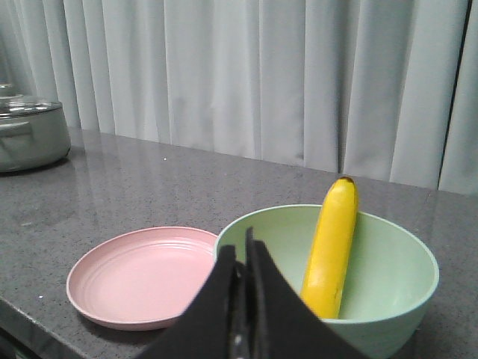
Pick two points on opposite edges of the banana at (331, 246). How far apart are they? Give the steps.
Physical size ≈ 3.8 cm
Endpoints: (312, 243), (349, 250)
Size in pixels = √((349 - 312)² + (250 - 243)²) = 38 px
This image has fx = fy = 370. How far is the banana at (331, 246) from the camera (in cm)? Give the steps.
Distance = focal length × physical size / size in pixels = 370 × 3.8 / 38 = 37.0 cm
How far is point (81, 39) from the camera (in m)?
1.202
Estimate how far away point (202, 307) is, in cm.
7.8
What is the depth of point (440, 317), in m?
0.397
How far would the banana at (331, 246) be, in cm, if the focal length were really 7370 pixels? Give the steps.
Distance = focal length × physical size / size in pixels = 7370 × 3.8 / 38 = 737.0 cm
